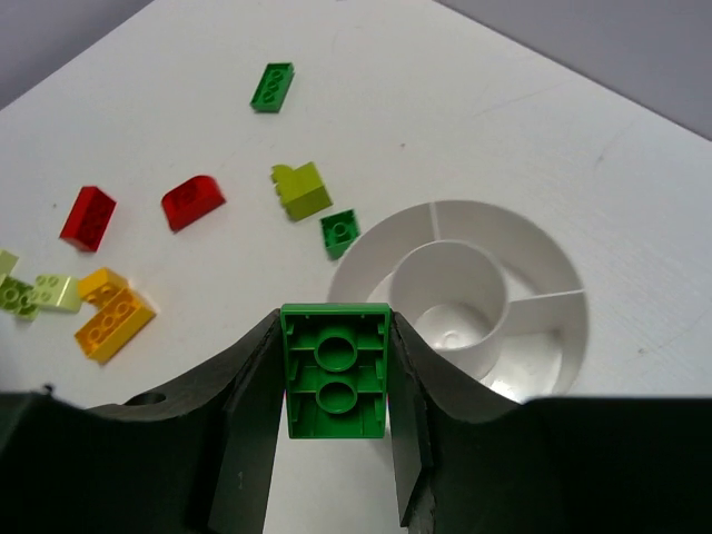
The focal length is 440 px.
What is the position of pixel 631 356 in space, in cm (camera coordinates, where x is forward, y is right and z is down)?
(30.0, 19.1, 5.8)

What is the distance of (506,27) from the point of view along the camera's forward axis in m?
0.446

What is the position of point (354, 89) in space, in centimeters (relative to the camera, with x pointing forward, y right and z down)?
(47.2, -0.2, -20.0)

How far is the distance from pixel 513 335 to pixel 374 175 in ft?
0.663

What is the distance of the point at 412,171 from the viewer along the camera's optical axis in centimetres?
40.8

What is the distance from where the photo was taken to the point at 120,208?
479mm

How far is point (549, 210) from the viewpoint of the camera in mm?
360

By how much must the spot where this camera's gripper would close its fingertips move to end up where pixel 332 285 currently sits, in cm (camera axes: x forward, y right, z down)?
(12.1, -0.9, -0.9)

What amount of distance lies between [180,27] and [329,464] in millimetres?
609

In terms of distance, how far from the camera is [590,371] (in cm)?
30.2

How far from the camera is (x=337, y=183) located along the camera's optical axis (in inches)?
16.65

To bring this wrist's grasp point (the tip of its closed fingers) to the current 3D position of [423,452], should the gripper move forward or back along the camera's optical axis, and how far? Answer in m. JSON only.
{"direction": "back", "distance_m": 0.080}

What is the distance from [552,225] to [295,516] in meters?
0.297

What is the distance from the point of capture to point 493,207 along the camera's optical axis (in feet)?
0.878

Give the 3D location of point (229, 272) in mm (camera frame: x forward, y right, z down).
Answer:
(408, -119, -1)

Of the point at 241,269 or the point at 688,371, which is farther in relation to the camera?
the point at 241,269

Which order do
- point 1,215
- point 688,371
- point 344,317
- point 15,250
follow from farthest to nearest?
point 1,215, point 15,250, point 688,371, point 344,317

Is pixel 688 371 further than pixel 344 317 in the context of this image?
Yes

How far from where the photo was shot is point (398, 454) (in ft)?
0.331

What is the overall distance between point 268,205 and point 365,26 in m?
0.259

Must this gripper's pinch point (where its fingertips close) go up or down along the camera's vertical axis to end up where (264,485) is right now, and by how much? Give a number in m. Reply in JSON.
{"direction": "down", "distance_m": 0.035}

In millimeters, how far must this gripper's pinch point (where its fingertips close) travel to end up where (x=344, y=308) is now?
23

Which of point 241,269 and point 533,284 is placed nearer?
point 533,284

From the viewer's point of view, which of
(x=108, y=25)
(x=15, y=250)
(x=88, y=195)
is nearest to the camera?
(x=88, y=195)

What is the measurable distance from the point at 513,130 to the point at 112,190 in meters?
0.435

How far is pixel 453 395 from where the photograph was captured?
80mm

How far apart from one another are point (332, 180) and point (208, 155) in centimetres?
15.7
